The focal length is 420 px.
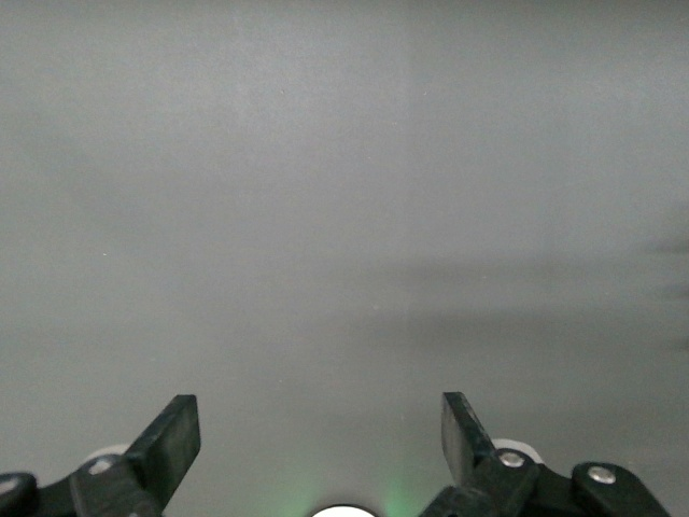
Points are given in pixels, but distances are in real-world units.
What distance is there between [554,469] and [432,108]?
1.909 ft

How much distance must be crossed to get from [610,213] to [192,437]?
0.592 meters

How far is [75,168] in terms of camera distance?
561mm

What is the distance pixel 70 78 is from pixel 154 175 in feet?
0.511

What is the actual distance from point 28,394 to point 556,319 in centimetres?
81.1

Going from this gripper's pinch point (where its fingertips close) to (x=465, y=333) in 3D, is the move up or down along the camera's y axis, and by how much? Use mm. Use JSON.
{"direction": "down", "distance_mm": 39}

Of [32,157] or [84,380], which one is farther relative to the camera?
[84,380]

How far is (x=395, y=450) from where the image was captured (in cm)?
65.5

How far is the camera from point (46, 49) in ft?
1.721

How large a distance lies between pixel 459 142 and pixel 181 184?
0.373 metres

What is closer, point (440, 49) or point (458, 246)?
point (440, 49)

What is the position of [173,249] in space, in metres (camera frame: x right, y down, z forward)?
(-0.245, -0.019, 0.585)

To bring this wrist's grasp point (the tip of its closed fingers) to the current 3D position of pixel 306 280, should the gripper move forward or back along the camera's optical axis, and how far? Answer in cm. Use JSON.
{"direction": "forward", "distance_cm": 42.6}

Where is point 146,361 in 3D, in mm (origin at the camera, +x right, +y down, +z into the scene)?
(-305, 149, 629)

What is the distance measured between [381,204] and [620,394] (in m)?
0.461

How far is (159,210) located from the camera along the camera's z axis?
1.876 ft

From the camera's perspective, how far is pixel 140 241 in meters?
0.584

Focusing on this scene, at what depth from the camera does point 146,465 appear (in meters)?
0.115

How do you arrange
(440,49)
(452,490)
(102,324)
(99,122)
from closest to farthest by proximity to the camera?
1. (452,490)
2. (440,49)
3. (99,122)
4. (102,324)

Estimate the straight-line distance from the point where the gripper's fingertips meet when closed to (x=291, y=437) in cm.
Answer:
54.1

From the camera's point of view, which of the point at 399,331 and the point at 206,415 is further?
the point at 206,415

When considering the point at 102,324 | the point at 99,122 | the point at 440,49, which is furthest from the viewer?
the point at 102,324

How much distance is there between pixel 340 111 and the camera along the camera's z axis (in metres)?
0.533

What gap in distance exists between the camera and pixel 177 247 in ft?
1.917

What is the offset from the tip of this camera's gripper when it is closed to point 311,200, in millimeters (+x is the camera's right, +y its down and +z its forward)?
(-38, -146, 398)

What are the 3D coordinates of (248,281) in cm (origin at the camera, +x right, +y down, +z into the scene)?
(-14.2, 2.6, 59.3)

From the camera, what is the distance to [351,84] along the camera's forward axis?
0.525 metres
